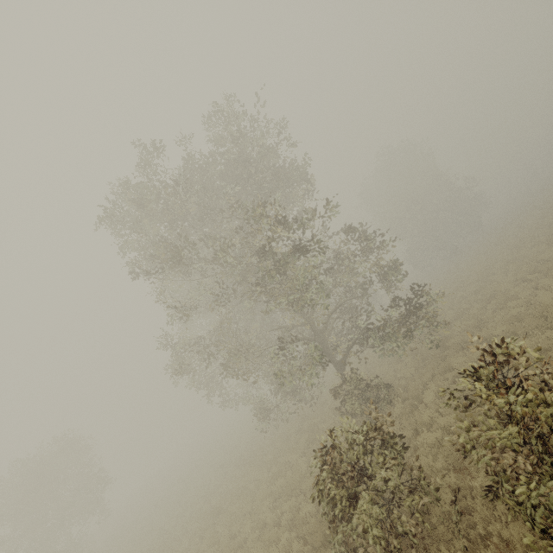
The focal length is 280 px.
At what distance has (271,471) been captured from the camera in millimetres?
14719

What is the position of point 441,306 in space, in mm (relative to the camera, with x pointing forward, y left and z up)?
(19953, -11941, -2151)

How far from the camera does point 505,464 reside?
6.42m

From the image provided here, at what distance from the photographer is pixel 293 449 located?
15.1m

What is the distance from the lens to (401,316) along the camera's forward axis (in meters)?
13.2

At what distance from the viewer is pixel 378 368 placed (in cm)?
1744

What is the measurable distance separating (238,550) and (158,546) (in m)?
9.38

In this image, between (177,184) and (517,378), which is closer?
(517,378)

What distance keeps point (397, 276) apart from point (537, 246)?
31.1 feet

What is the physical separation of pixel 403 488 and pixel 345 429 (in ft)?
5.21

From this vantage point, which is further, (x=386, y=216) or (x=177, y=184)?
(x=386, y=216)

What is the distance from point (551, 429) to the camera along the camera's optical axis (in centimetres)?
408

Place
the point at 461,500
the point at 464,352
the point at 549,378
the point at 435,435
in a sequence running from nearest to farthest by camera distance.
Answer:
1. the point at 549,378
2. the point at 461,500
3. the point at 435,435
4. the point at 464,352

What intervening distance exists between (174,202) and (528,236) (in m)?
25.4

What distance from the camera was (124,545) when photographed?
22.8 meters

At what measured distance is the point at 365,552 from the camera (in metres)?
6.61

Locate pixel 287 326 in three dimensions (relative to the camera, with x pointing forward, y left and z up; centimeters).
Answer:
(1617, -63, -291)

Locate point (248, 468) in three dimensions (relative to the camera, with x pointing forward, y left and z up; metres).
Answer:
(17.36, 1.76, -12.07)

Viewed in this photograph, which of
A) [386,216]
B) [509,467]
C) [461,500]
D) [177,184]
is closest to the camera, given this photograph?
[509,467]

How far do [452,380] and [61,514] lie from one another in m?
32.3

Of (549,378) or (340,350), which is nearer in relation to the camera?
(549,378)
